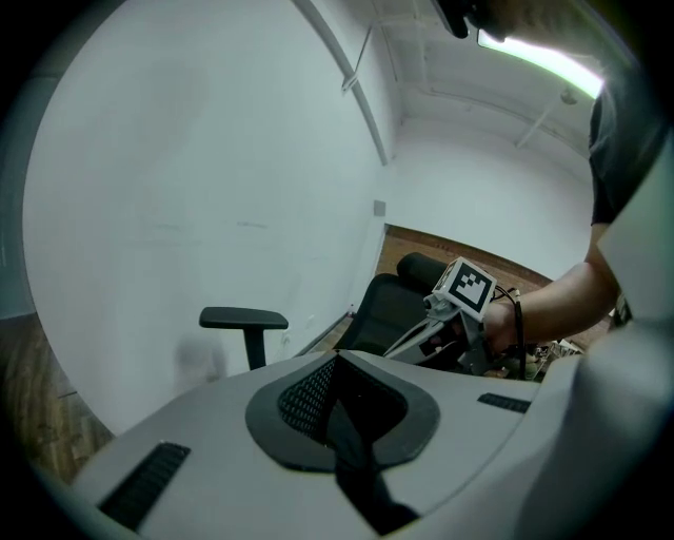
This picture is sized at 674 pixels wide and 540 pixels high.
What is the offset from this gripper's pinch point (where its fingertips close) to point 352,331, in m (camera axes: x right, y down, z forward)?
(0.059, 0.187, 0.521)

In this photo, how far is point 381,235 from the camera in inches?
88.24

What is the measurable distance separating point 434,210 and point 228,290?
237.7 cm

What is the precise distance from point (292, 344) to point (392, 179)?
232.4 cm

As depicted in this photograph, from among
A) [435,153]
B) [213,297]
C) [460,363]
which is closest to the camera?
[460,363]

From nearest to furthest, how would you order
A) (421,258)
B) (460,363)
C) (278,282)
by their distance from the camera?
(460,363)
(421,258)
(278,282)

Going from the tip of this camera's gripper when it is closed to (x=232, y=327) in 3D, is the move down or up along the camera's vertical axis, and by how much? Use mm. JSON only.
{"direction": "down", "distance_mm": 87}

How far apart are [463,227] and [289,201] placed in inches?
87.51

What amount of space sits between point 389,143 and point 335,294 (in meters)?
1.951

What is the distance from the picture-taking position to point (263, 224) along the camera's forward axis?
0.636 m

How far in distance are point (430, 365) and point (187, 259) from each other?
0.652m

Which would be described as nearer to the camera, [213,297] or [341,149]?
[213,297]

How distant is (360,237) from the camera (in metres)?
1.918

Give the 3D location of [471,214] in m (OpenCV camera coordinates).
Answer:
(1.807, -0.782, 1.692)

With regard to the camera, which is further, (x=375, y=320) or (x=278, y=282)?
(x=278, y=282)

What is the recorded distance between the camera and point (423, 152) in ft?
5.752

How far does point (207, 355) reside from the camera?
0.523 meters

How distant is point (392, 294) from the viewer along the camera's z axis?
0.656m

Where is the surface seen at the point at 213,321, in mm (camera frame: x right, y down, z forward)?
(-295, 116, 322)

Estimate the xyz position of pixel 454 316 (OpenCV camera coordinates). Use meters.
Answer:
(0.155, 0.057, 0.178)

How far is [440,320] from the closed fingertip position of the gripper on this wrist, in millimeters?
164

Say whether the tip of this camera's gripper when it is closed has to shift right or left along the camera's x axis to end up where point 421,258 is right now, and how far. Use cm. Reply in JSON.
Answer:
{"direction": "right", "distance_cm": 36.4}

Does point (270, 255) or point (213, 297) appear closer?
point (213, 297)

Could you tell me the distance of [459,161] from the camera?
1595 millimetres

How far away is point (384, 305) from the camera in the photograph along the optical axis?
0.643m

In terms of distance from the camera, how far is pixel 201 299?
18.50 inches

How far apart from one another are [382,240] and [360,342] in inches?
78.30
